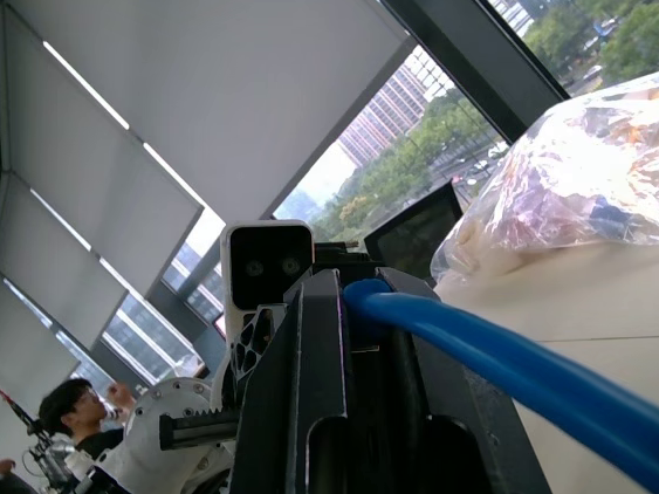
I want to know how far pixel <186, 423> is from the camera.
18.2 cm
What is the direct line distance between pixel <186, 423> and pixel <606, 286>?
34.2 cm
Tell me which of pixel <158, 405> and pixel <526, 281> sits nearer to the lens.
pixel <158, 405>
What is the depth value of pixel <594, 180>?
42.3 cm
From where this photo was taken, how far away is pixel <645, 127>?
41.1 cm
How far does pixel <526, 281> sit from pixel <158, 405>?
36.8 cm
